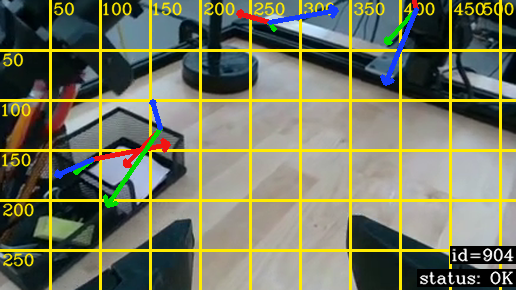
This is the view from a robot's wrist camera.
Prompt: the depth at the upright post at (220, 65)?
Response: roughly 62cm

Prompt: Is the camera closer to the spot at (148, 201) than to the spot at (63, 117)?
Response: no

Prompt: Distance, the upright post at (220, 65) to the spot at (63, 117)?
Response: roughly 34cm

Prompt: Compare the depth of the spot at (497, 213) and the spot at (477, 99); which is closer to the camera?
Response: the spot at (497, 213)

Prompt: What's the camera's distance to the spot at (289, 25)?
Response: roughly 86cm

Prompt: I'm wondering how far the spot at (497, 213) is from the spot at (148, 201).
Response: roughly 38cm

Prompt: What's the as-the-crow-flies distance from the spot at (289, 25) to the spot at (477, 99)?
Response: roughly 42cm

